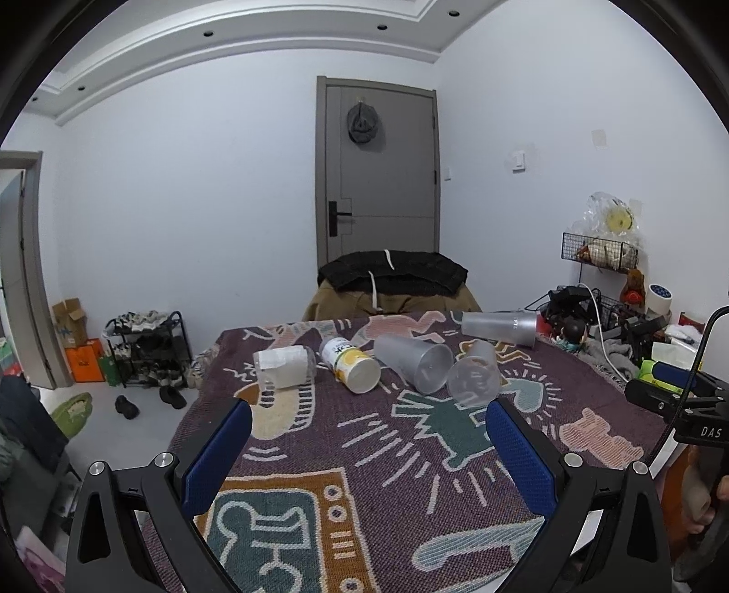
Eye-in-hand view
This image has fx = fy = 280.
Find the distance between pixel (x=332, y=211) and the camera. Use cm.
175.8 centimeters.
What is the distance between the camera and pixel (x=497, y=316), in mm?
626 millimeters.
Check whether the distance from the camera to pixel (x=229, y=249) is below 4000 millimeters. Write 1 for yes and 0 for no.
1
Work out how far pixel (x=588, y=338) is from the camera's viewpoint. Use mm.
600 millimeters.
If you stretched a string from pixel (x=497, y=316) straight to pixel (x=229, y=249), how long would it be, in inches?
66.0 inches.
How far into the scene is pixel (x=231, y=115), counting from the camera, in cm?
135.5 centimeters.
